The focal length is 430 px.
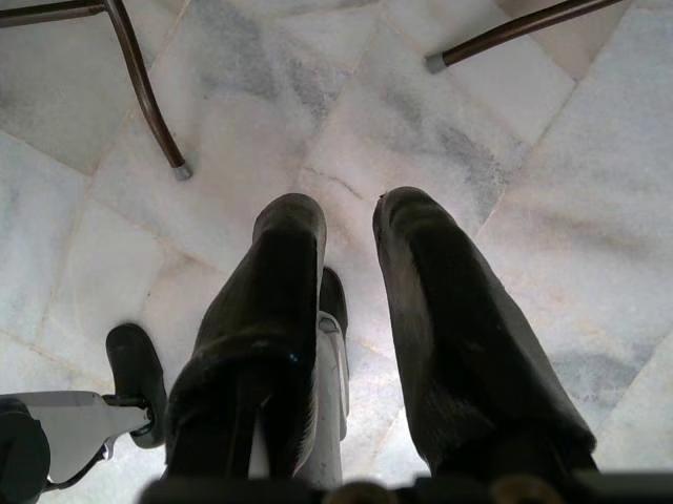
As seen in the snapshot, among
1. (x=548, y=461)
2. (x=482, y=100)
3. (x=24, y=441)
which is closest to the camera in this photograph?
(x=548, y=461)

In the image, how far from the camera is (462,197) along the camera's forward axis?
64.7 cm

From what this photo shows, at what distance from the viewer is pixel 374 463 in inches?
26.46

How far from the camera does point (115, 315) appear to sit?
67.3cm

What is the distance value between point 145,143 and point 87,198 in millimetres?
125

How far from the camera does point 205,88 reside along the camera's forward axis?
2.141ft

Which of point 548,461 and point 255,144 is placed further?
point 255,144

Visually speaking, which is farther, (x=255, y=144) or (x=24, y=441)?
(x=255, y=144)

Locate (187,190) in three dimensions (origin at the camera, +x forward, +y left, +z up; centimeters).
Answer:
(65.7, 21.9, 9.1)

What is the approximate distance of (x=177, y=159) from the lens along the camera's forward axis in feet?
2.03

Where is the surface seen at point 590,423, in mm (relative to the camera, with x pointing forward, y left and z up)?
(673, -408, -272)

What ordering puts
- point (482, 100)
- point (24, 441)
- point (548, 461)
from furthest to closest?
point (482, 100), point (24, 441), point (548, 461)

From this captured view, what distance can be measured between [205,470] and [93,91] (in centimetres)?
73.2

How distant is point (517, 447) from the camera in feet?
0.25

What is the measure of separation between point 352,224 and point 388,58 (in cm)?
25.5

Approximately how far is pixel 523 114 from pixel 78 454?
0.71 meters

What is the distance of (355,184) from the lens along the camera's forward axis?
2.132 ft

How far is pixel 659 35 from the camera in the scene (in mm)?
625

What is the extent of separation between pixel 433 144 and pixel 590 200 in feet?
0.82

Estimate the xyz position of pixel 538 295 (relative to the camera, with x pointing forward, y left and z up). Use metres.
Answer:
(0.658, -0.319, -0.069)

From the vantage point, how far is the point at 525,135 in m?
0.64

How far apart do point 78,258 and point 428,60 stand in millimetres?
615

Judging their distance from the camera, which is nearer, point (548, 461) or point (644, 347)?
point (548, 461)
